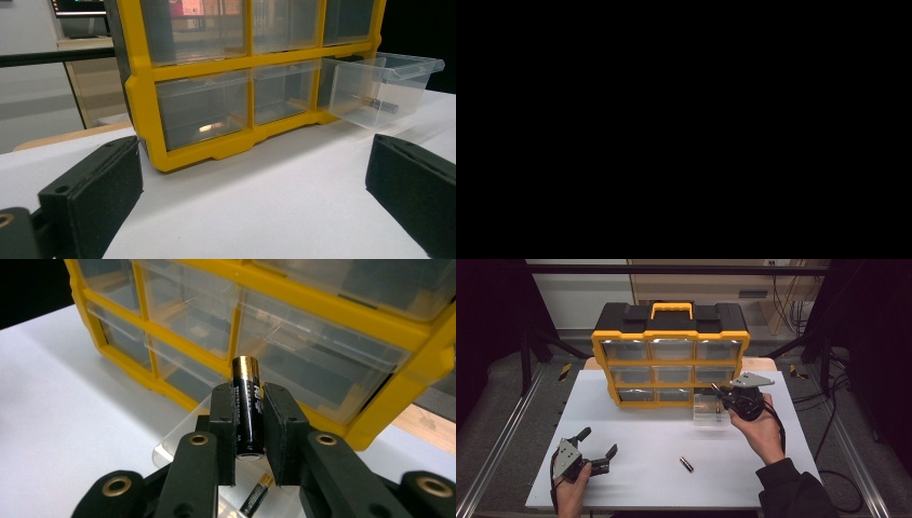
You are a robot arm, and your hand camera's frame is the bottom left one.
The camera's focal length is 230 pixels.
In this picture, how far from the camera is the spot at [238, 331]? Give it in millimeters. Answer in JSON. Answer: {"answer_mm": 202}
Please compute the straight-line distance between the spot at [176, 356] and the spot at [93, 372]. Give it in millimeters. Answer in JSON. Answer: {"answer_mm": 192}
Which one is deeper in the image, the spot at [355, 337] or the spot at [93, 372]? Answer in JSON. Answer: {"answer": "spot at [93, 372]"}
